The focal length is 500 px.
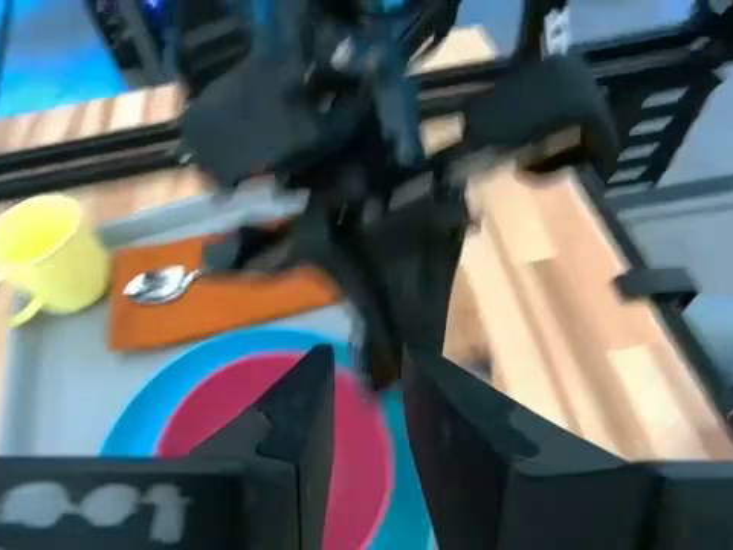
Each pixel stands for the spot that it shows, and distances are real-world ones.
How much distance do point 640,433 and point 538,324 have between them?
0.11 m

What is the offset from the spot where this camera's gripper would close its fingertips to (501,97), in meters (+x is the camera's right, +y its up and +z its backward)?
(0.043, 0.079, -0.058)

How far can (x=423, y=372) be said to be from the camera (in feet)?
0.30

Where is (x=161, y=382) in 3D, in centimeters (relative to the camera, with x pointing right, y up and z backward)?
(-16.8, -8.8, -38.9)

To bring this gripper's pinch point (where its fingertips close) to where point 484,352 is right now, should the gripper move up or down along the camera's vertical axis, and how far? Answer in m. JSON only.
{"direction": "down", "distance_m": 0.045}

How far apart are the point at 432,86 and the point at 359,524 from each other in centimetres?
52.2

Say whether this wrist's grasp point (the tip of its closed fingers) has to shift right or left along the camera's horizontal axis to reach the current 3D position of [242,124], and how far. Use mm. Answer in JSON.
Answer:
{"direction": "left", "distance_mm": 44}

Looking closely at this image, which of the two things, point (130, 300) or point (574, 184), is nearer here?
point (130, 300)

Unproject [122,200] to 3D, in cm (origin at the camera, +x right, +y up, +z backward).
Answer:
(-29.2, 8.9, -56.9)

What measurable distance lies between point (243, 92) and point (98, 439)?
359 mm

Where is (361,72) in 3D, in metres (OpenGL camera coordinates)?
(-0.002, 0.077, -0.188)

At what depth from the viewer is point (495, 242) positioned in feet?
1.64

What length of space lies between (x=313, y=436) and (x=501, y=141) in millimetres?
138

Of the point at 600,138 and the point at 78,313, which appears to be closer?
the point at 600,138

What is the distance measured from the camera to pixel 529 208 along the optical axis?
0.52 meters

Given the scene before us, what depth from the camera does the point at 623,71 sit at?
2.017 ft

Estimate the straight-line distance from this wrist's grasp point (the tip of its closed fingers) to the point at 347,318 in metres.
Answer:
0.34

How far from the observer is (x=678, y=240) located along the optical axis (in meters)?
1.48

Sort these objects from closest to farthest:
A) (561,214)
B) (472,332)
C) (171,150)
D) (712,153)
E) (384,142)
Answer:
1. (384,142)
2. (472,332)
3. (561,214)
4. (171,150)
5. (712,153)

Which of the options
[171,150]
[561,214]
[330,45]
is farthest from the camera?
[171,150]

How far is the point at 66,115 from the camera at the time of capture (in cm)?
67.8

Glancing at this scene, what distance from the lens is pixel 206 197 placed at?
547mm

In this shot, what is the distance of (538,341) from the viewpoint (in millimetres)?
432

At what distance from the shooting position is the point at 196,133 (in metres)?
0.17

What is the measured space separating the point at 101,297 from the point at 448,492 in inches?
19.13

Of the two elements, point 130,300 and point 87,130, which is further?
point 87,130

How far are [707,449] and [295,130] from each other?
14.98 inches
